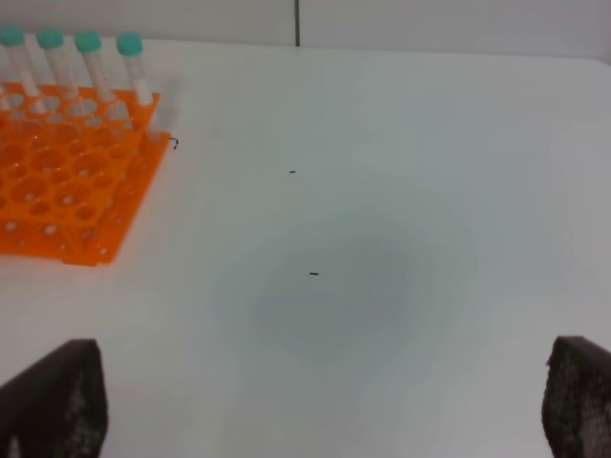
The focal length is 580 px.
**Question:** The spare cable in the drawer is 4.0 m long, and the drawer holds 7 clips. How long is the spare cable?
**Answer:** 4.0 m

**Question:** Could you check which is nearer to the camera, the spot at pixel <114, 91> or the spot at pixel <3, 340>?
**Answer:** spot at pixel <3, 340>

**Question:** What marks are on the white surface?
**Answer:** Small dark marks

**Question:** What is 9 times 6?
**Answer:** Nine times six is 54.

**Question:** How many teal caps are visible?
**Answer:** There are four teal caps visible.

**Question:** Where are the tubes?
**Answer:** The tubes are in the orange rack.

